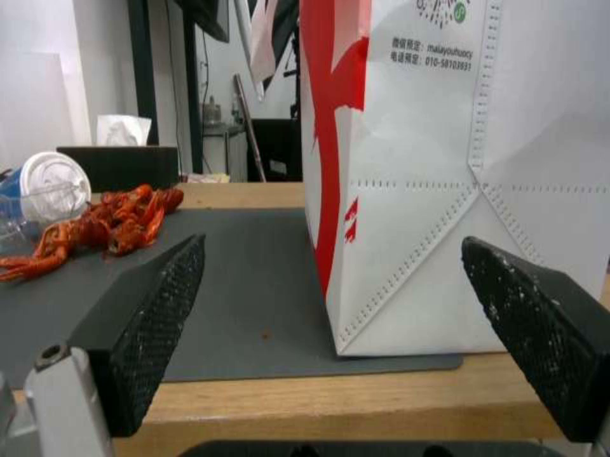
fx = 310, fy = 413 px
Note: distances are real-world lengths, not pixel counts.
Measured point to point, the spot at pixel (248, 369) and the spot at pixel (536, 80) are 0.23 meters apart.
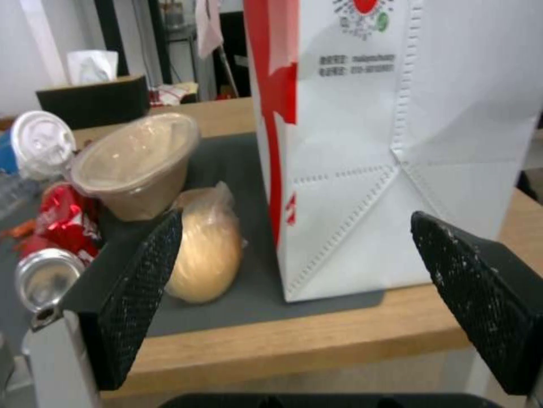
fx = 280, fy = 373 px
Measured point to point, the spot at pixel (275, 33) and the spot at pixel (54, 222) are 0.30 meters apart.
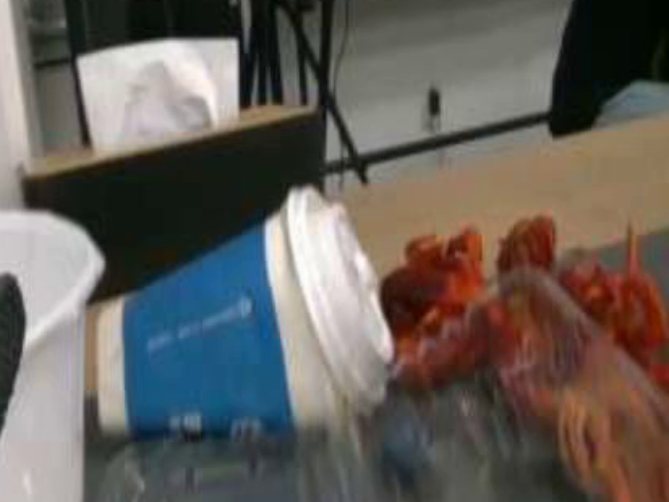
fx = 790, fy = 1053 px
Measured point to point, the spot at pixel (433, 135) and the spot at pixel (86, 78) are 2.54 meters apart.
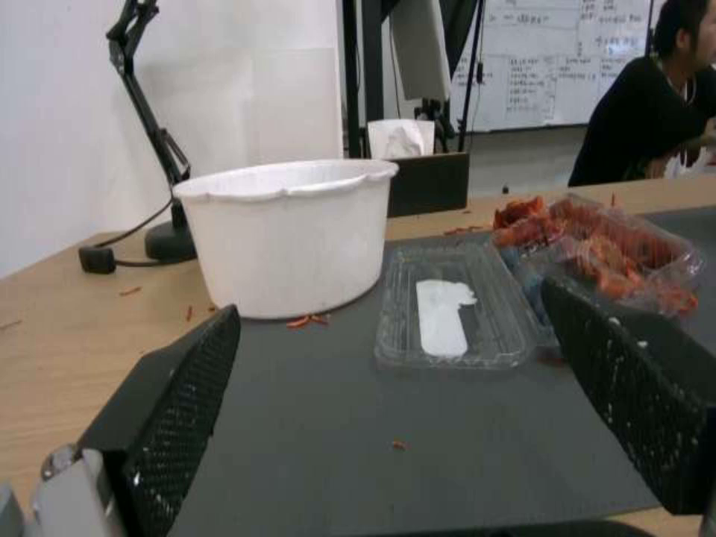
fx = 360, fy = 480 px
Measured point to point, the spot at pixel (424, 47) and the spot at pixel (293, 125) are 0.80 meters apart.
